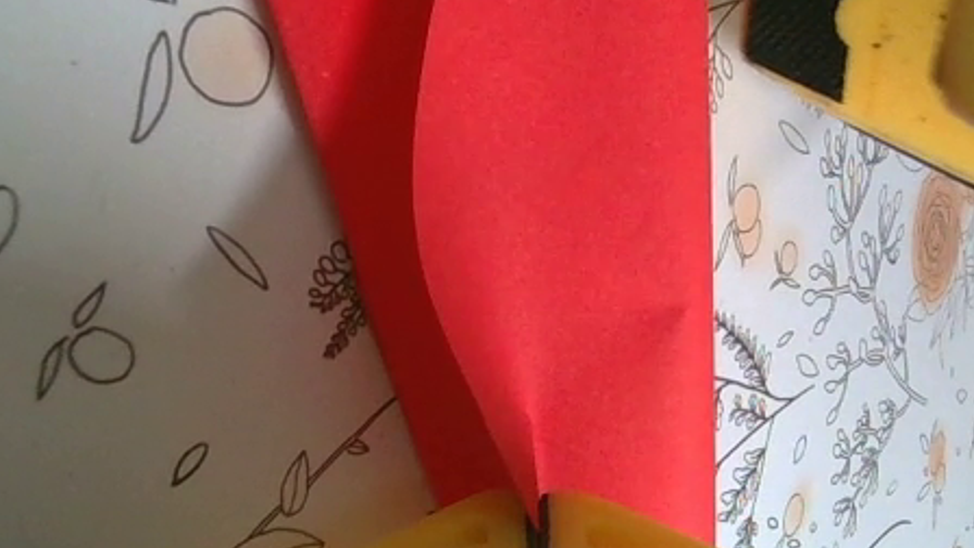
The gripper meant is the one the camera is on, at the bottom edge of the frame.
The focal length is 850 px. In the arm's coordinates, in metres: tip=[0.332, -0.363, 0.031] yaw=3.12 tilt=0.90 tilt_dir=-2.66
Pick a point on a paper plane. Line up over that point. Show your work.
Paper plane: pixel (557, 138)
Going straight down, the gripper lands at: (455, 504)
Error right in the picture ≈ 0.012 m
Error up in the picture ≈ 0.044 m
Picture right, in the arm's axes = (cos(yaw), sin(yaw)) = (cos(3.12), sin(3.12)) = (-1.000, 0.022)
Picture up, in the arm's axes = (-sin(yaw), cos(yaw)) = (-0.022, -1.000)
Move = error right × picture right + error up × picture up = 0.012 × (-1.000, 0.022) + 0.044 × (-0.022, -1.000) = (-0.013, -0.044) m
Target = tip + move = (0.332, -0.363) + (-0.013, -0.044) = (0.319, -0.407) m
Length of the move = √((-0.013)² + (-0.044)²) = 0.046 m
Lined up before moving (within 0.02 m)? 0.046 ≥ 0.02, so no
